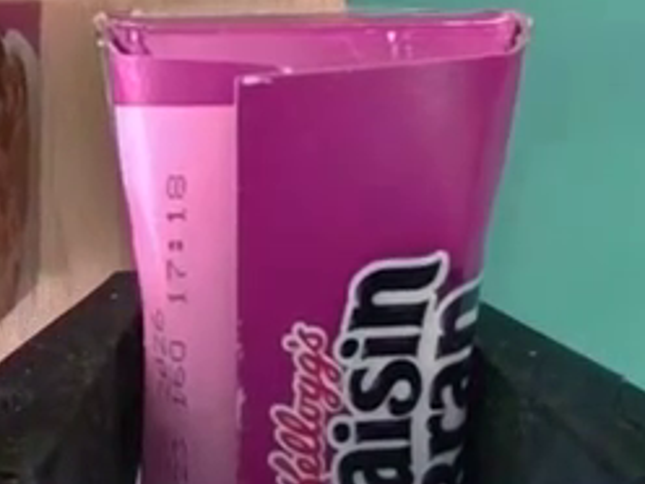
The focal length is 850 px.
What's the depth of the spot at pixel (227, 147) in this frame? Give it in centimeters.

7.3 centimeters.

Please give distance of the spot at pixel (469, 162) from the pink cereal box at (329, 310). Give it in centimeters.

1.8 centimeters.

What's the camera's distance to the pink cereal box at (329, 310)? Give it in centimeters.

7.9 centimeters.

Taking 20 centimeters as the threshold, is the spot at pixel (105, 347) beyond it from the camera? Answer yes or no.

No.

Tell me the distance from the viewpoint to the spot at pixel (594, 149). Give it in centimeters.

24.6 centimeters.

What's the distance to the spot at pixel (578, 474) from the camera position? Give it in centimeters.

6.9 centimeters.

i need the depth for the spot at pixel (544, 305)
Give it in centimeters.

25.8 centimeters.

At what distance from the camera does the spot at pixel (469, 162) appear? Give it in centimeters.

7.8 centimeters.

